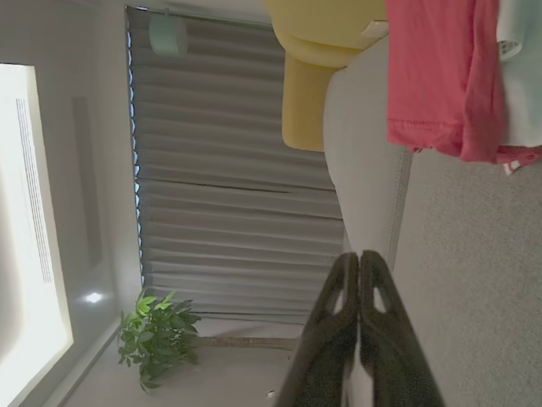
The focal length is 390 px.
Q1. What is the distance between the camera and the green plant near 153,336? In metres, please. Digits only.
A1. 3.609

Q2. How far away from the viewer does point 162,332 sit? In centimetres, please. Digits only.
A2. 365.9

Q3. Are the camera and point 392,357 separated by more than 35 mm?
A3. Yep.

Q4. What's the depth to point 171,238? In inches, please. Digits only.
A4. 170.5

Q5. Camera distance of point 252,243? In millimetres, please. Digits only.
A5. 4235

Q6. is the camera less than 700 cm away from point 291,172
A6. Yep.

